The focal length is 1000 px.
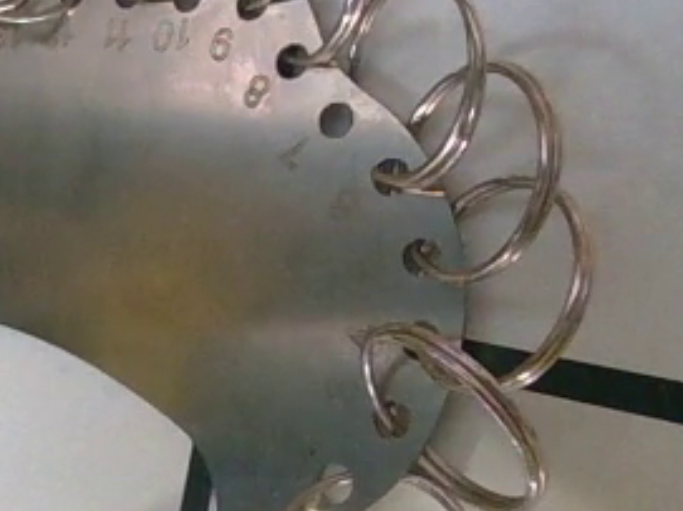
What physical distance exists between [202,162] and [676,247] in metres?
0.055

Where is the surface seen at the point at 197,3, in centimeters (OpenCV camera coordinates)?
(-1.9, -3.2, 12.8)

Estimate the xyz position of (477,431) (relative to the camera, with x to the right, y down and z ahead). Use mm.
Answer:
(14, 19, 107)

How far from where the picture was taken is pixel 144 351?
4.89 inches

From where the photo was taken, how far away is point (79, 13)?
0.136 m

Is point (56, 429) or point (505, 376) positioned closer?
point (505, 376)

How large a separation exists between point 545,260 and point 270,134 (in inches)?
1.40

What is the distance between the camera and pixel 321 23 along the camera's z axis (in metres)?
0.121

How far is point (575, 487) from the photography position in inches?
4.05

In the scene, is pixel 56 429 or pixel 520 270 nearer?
pixel 520 270

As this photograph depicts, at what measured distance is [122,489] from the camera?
0.125 metres

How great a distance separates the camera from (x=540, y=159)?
108mm

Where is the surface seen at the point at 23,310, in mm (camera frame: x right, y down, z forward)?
(-44, 8, 133)

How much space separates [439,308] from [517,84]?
0.082 ft

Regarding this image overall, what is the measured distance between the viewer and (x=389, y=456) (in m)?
0.109

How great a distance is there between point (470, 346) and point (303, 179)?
27mm

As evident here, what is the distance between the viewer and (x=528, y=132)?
0.109m

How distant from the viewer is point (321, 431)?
0.370 feet

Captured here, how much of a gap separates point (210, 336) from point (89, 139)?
3.3 cm
